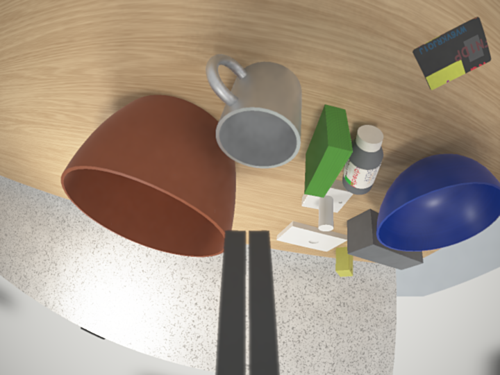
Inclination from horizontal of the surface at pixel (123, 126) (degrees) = 83
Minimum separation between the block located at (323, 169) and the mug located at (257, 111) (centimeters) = 2.7
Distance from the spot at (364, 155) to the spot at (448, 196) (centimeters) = 21.3
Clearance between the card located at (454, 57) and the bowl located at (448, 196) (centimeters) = 8.1
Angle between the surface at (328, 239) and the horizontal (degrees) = 1
